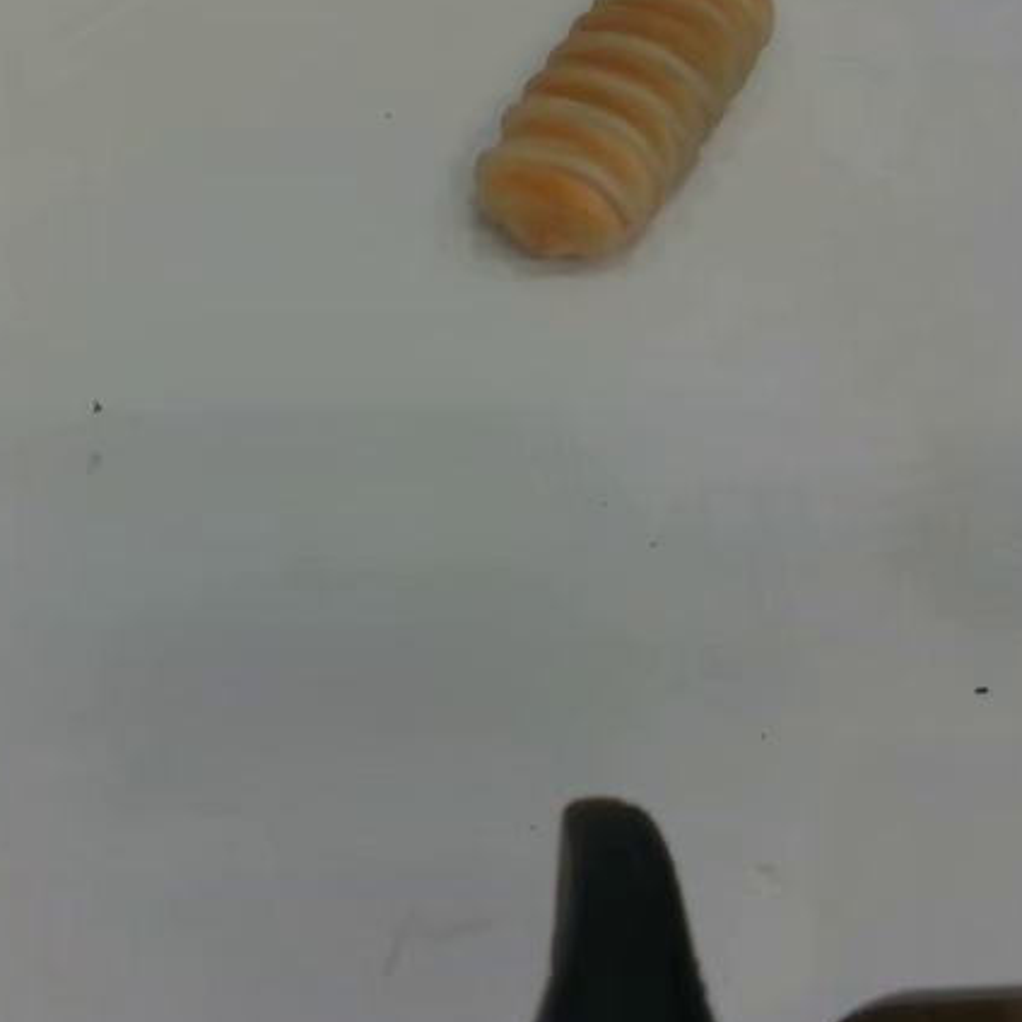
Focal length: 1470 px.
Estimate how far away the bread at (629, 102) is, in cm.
52.9
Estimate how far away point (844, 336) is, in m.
0.512
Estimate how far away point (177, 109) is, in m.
0.564
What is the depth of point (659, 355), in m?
0.510
